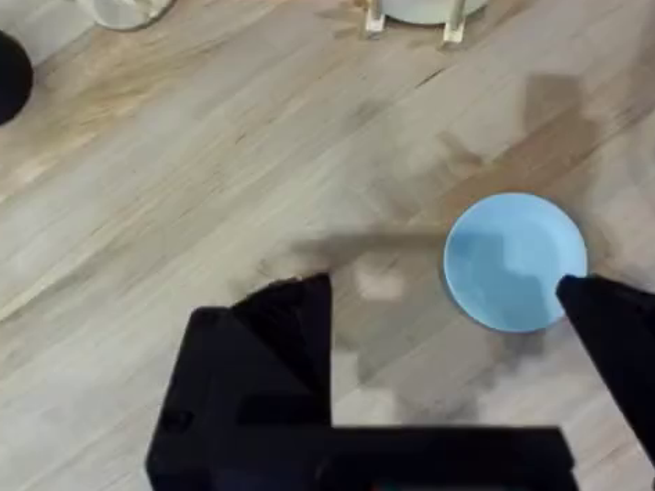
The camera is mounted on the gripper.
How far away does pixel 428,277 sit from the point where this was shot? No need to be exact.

43 centimetres, roughly.

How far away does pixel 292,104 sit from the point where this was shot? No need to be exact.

45 centimetres, roughly.

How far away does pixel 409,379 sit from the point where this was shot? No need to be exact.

42 centimetres, roughly.

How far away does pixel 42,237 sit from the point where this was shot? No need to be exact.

46 centimetres, roughly.

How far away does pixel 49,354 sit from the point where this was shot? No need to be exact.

45 centimetres, roughly.

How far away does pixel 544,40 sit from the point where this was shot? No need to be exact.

44 centimetres, roughly.

